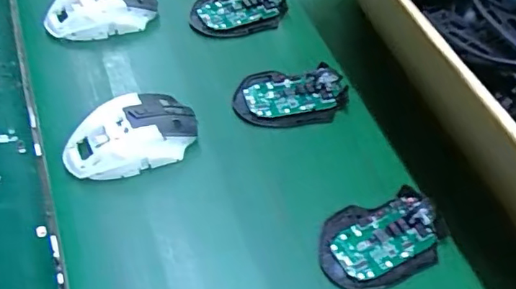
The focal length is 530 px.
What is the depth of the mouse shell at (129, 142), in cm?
47.3
